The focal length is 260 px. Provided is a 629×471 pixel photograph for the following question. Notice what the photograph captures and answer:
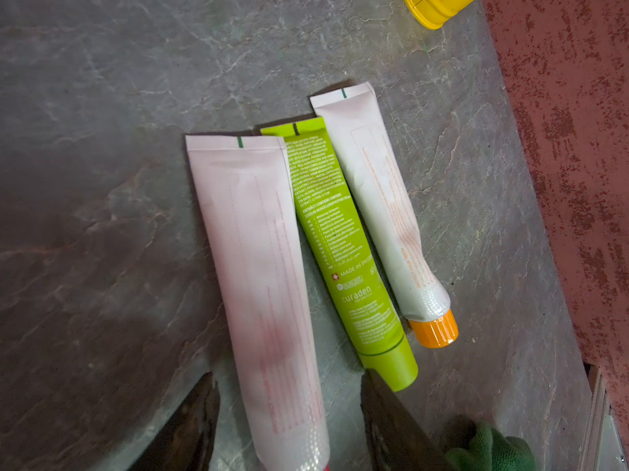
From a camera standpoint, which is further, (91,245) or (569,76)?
(569,76)

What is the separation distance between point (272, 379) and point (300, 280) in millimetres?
42

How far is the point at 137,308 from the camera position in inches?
3.91

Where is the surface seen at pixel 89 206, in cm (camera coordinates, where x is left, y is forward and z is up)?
(8.6, 9.3, 1.0)

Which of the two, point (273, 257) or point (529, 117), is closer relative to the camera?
point (273, 257)

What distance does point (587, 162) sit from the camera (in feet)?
1.360

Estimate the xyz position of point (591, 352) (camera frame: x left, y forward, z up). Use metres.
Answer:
(-0.470, 0.501, -0.188)

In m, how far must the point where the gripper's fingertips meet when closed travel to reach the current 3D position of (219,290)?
0.051

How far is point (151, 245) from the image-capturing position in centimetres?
10.5

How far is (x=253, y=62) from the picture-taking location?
146 millimetres

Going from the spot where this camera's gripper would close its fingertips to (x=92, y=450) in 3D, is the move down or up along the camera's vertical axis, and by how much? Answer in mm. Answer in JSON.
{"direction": "down", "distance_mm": 21}

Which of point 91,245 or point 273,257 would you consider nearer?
point 91,245

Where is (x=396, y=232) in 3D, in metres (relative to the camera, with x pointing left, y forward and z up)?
(-0.050, 0.171, 0.002)

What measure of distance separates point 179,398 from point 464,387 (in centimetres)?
23.3

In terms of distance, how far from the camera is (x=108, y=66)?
10.2cm

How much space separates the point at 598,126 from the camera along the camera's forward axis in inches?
15.52

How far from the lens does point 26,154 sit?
0.083 m

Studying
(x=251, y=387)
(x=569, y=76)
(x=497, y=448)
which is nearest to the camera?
(x=251, y=387)

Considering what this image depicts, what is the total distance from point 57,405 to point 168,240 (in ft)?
0.208

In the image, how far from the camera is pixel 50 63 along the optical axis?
0.090 m

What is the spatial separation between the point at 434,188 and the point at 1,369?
28.0cm

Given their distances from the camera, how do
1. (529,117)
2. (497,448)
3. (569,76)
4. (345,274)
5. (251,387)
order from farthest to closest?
(529,117) → (569,76) → (497,448) → (345,274) → (251,387)

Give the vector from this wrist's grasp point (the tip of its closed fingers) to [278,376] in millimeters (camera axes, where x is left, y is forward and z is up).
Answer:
(7, 17, -6)

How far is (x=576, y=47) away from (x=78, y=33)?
544 millimetres

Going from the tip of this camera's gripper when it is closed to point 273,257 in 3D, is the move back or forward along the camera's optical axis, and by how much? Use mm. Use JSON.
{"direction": "forward", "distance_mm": 28}

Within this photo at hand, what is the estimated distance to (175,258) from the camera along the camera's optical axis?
11.0cm

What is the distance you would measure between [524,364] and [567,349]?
16.1cm
